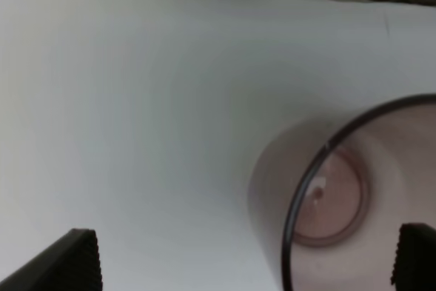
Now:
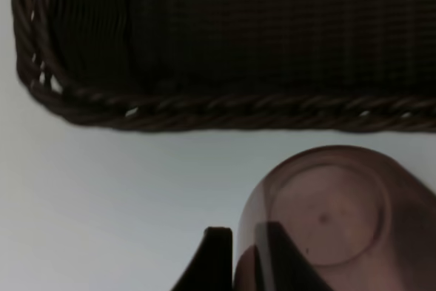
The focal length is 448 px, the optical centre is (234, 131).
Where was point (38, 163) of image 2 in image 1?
[11, 91]
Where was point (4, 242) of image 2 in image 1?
out of view
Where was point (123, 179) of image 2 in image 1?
[137, 119]
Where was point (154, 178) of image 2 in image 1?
[181, 118]
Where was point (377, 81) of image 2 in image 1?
out of view
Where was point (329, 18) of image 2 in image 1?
out of view
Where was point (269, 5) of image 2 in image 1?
out of view
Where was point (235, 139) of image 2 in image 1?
[300, 64]
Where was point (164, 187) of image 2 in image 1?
[196, 132]
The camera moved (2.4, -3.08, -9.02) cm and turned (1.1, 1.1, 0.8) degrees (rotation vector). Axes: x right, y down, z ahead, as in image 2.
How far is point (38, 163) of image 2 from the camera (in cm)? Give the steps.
In image 1: (11, 91)
Lens distortion: small
Corrected for the turn = (11, 91) rotated by (-1.1, -1.1, -0.8) degrees = (0, 103)
Parallax in y = 103 - 163 = -60 px
Pixels from centre = 103 - 131 = -28 px
Depth = (focal length × move down - pixels from centre × move ahead) / parallax = (448 × (-3.08) - (-28) × (-9.02)) / (-60) = (-1379.84 - 252.56) / (-60) = -1632.4 / (-60) = 27.2 cm
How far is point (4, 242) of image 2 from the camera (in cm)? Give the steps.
In image 1: out of view, so can't triangulate
Estimated depth ≈ 27.2 cm
